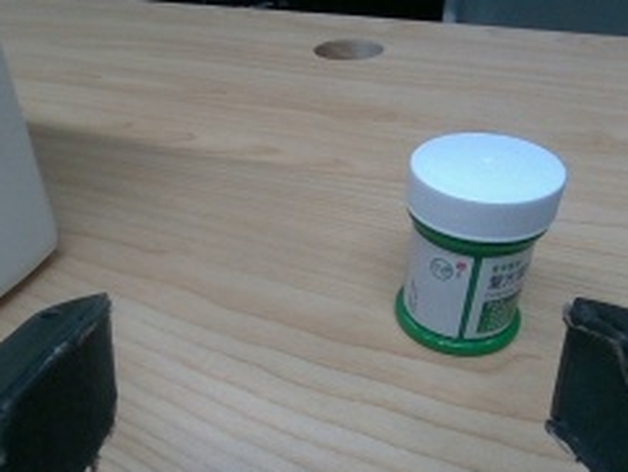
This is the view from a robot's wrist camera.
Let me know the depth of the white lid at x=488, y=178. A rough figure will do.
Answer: 15 cm.
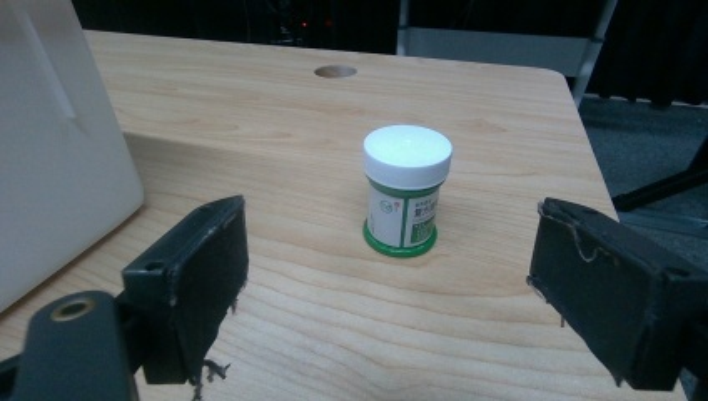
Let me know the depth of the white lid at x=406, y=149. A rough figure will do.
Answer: 16 cm.
